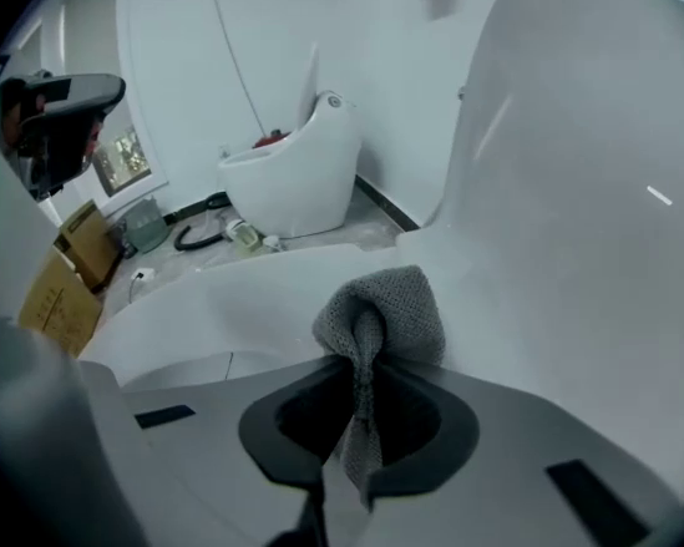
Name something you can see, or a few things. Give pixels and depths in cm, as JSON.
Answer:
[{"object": "grey knitted cloth", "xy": [384, 313], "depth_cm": 9.8}]

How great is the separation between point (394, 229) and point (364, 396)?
3.138 ft

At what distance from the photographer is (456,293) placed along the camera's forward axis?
13.5 cm

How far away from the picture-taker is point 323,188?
78.8 centimetres

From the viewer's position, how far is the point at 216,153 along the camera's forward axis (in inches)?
47.04

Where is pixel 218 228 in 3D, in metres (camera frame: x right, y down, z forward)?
(-0.854, -0.294, 1.180)

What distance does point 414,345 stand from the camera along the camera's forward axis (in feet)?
0.322

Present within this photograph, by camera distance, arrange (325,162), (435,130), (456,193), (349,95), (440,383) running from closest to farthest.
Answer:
(440,383)
(456,193)
(435,130)
(325,162)
(349,95)

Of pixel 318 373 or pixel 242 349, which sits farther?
pixel 242 349

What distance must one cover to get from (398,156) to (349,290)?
928 mm

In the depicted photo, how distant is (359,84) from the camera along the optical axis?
83.4 cm

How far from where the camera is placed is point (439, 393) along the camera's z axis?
0.196ft

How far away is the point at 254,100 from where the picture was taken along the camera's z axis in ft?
3.320

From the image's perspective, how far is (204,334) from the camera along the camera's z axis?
154 mm

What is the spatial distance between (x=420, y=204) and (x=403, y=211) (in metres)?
0.146

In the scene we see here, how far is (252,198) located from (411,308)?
0.885 metres

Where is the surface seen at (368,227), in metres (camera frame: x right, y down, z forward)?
(0.140, -0.250, 0.995)

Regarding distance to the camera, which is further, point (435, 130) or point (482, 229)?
point (435, 130)
